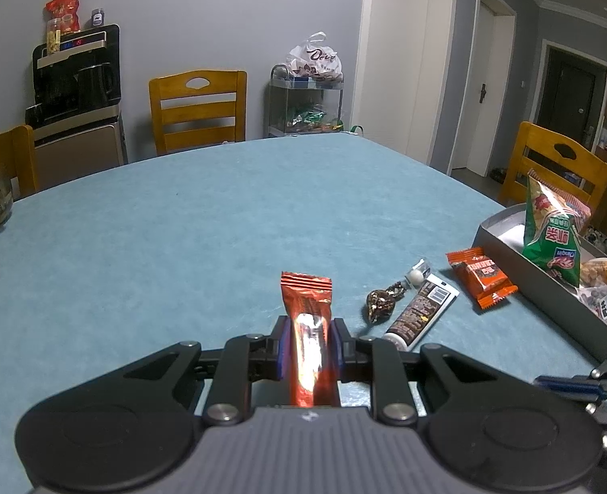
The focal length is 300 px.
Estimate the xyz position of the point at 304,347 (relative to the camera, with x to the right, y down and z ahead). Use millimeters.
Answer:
(1, 46, 131)

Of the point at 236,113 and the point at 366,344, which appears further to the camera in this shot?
the point at 236,113

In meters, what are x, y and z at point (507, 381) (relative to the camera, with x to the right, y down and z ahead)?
(0.055, 0.036, 0.061)

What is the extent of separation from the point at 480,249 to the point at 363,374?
0.291m

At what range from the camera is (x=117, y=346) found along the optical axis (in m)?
0.201

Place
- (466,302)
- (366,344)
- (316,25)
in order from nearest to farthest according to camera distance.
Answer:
(366,344) < (466,302) < (316,25)

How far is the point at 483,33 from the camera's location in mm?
2462

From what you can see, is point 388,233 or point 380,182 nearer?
point 388,233

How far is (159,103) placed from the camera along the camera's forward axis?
115.3 cm

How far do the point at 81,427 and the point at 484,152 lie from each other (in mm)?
4415

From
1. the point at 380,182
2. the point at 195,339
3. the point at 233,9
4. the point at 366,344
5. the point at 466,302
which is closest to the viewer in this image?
the point at 366,344

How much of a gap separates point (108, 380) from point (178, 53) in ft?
5.011

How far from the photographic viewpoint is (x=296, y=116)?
1657 mm

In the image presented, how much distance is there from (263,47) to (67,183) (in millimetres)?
1239

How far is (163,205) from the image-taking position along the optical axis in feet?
1.316

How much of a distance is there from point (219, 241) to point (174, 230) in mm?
66

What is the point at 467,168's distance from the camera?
365.3cm

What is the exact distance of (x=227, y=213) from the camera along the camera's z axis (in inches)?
15.23

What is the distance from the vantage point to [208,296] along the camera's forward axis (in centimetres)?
26.2

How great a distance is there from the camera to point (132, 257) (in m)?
0.299

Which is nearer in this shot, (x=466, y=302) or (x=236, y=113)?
(x=466, y=302)

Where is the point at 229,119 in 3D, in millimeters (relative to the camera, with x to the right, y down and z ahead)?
(-398, -686, 1474)

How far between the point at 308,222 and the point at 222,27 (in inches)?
52.60
